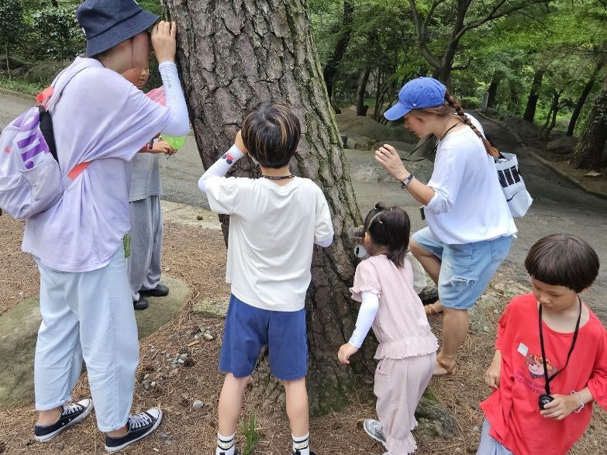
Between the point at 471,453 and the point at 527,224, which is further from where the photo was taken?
the point at 527,224

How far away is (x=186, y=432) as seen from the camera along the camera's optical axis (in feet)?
8.19

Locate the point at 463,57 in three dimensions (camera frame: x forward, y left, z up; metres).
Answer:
(13.93, -4.48, 4.75)

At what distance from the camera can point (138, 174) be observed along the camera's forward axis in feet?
10.5

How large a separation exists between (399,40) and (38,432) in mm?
12954

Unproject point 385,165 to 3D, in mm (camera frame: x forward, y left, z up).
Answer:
(2445, -403, 305)

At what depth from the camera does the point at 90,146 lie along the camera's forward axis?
1.92 m

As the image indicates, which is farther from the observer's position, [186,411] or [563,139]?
[563,139]

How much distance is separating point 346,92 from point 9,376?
53.9 ft

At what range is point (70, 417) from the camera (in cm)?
253

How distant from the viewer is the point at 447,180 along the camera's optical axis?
8.01 feet

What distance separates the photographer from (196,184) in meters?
7.60

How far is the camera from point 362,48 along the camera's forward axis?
537 inches

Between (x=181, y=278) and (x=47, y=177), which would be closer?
(x=47, y=177)

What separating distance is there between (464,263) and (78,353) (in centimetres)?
201

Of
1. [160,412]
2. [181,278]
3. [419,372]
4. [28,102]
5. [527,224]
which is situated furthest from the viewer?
[28,102]

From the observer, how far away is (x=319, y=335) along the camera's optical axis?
8.25 ft

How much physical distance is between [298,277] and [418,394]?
763 mm

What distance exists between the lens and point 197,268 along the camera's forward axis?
4.30 meters

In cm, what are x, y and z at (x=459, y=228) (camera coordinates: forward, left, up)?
(260, -81, 0)

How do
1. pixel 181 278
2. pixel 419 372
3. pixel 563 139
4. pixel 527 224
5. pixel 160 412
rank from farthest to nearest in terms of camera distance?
1. pixel 563 139
2. pixel 527 224
3. pixel 181 278
4. pixel 160 412
5. pixel 419 372

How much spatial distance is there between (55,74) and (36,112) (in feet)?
48.1

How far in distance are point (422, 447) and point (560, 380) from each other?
892 millimetres
